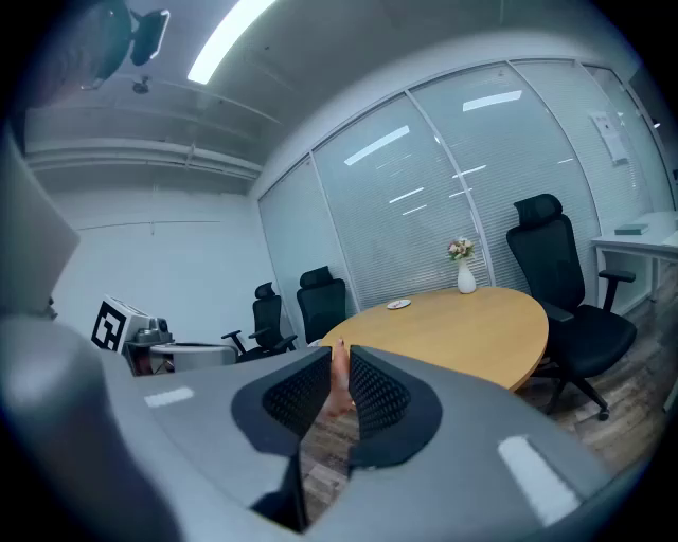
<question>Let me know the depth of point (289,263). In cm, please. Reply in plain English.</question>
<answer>Relative to the camera, point (289,263) sits at a depth of 181.6 centimeters.</answer>
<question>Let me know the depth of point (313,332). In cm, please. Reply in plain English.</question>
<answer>Relative to the camera, point (313,332) sits at a depth of 138.9 centimeters.</answer>
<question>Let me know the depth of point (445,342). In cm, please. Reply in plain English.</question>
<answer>Relative to the camera, point (445,342) sits at a depth of 44.3 centimeters.</answer>
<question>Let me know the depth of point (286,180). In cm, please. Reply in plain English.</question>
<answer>Relative to the camera, point (286,180) sits at a depth of 169.0 centimeters.</answer>
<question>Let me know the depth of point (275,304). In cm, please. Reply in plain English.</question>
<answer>Relative to the camera, point (275,304) sits at a depth of 167.2 centimeters.</answer>
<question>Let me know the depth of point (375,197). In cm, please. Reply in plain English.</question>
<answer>Relative to the camera, point (375,197) sits at a depth of 120.6 centimeters.</answer>
